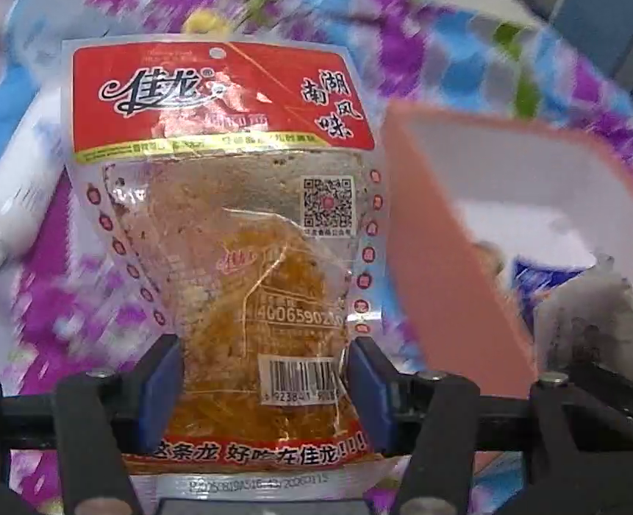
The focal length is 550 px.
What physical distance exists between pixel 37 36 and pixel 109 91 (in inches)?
17.66

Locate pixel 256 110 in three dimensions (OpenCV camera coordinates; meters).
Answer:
(-0.019, -0.046, 0.169)

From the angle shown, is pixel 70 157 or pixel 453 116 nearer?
pixel 70 157

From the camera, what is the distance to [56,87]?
49.1 centimetres

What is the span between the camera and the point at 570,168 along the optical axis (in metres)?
0.646

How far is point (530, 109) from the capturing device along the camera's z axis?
86.0 cm

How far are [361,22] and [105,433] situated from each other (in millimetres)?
776

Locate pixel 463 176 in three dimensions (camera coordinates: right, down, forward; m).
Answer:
(0.171, -0.091, 0.616)

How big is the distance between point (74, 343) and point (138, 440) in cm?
29.3

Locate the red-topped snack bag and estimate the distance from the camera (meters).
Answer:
(225, 229), 0.158 meters

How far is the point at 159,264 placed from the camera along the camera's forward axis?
0.506 feet

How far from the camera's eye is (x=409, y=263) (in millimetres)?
485

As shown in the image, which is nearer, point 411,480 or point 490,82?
point 411,480

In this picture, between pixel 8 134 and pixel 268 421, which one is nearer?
pixel 268 421

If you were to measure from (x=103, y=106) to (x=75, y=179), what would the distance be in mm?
24

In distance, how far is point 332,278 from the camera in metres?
0.165

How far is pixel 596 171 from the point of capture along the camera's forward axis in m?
0.625

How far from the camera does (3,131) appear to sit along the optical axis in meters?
0.500
